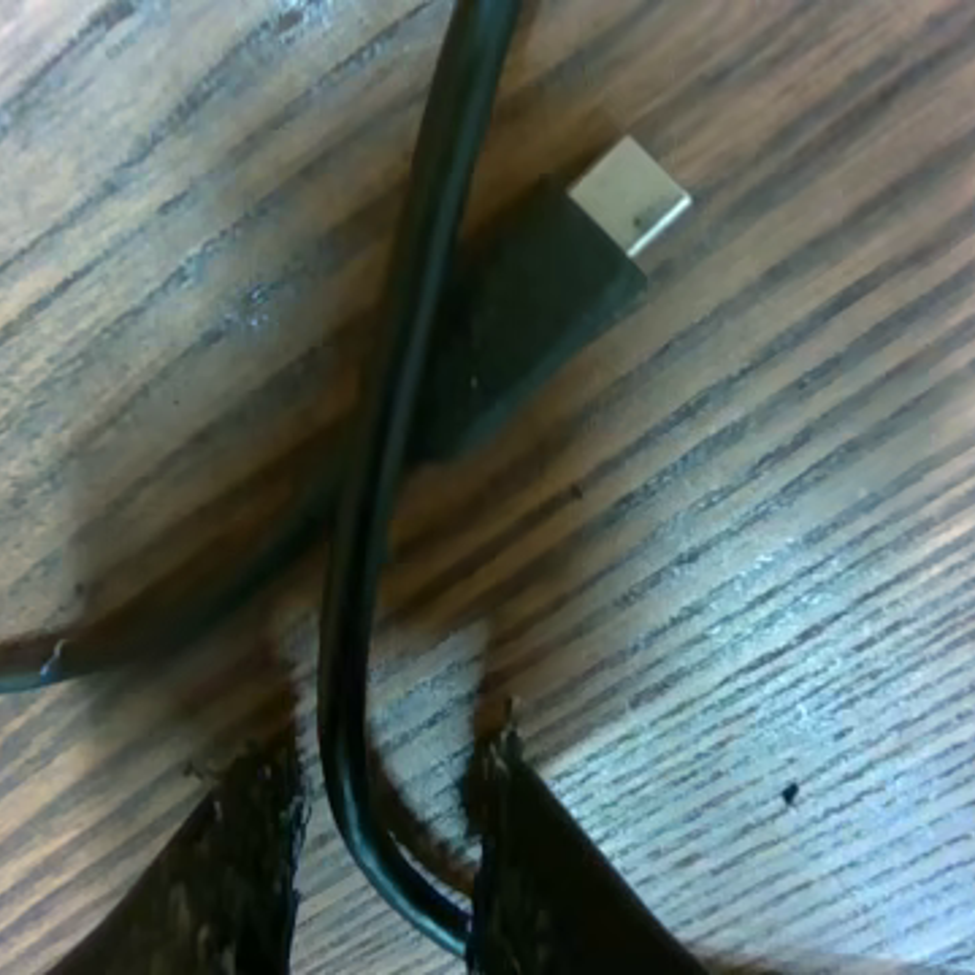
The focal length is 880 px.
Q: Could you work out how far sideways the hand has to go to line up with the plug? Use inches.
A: 0.5 in right.
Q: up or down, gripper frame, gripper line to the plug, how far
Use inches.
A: Go 2.2 in up.
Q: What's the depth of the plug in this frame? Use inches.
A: The plug sits about 2.9 in away.
